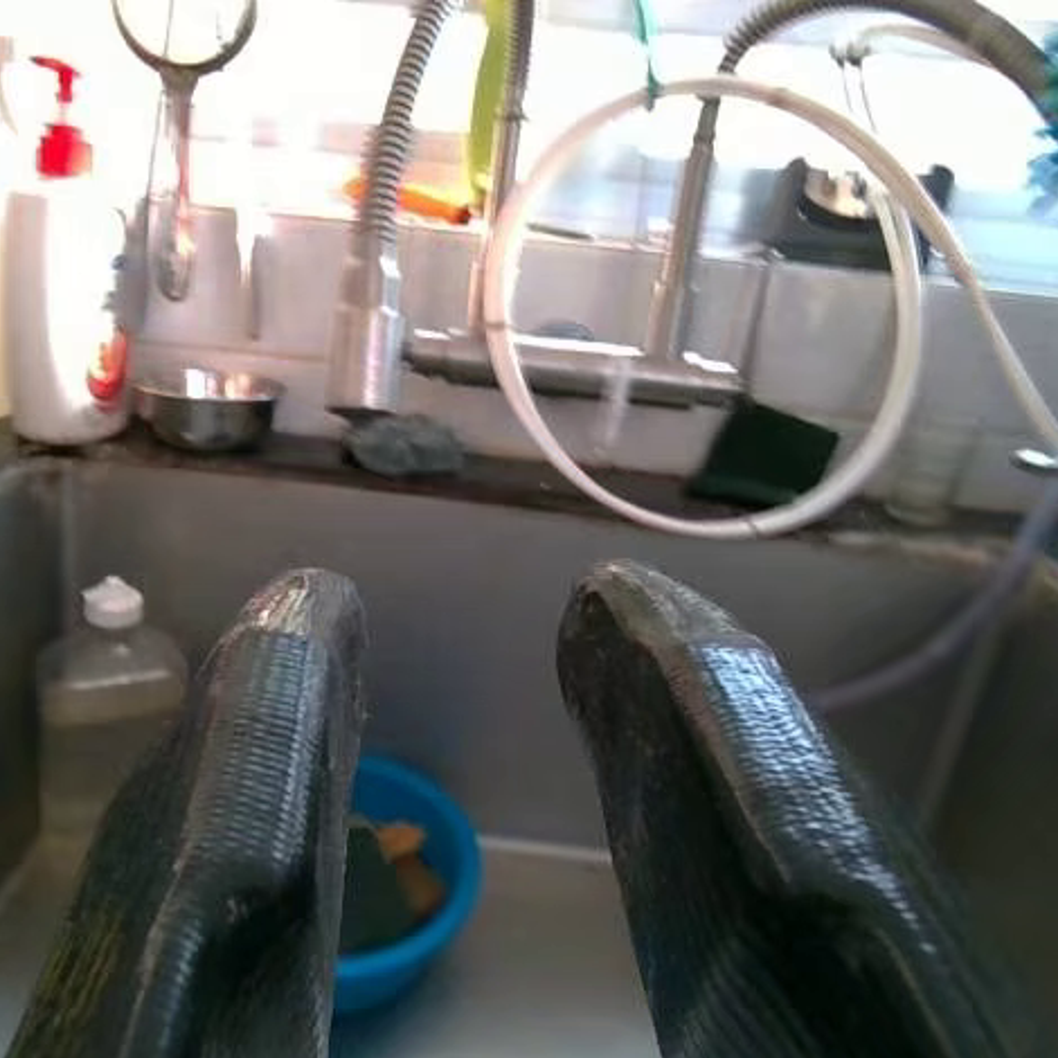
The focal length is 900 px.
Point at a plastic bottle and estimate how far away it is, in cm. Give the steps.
Location: (64, 241)
Edges: (58, 61), (69, 443)
Apparent size = √((69 - 58)² + (443 - 61)²) = 382 px
Actual size ≈ 19.6 cm
Depth = focal length × actual size / apparent size = 900 × 19.6 / 382 = 46.2 cm
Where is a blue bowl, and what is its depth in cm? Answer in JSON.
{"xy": [388, 793], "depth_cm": 53.3}
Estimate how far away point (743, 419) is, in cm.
52.8
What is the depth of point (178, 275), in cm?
51.5
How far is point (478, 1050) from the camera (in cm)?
44.2
